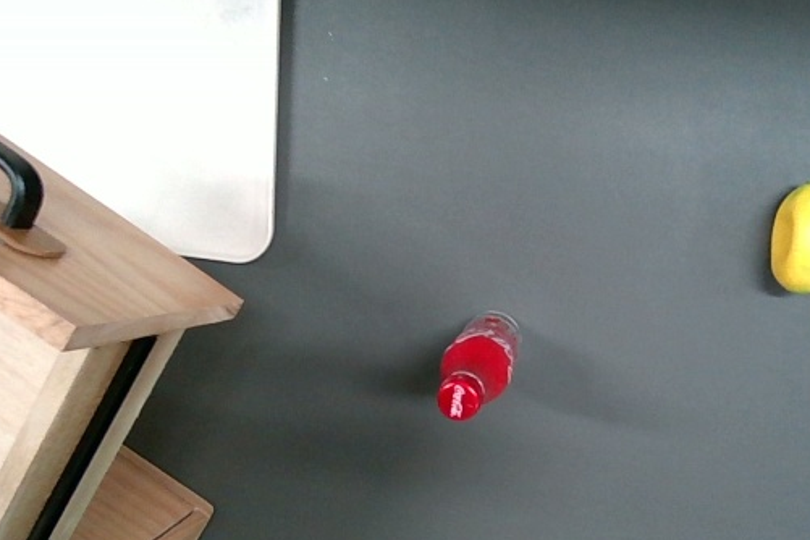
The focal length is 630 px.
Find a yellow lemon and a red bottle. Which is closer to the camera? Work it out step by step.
Yellow lemon: pixel (809, 217), depth ≈ 48.1 cm
Red bottle: pixel (479, 359), depth ≈ 43.6 cm
Depths: 43.6 < 48.1
Closer: red bottle
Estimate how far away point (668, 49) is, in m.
0.507
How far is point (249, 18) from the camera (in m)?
0.531
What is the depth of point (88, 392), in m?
0.333
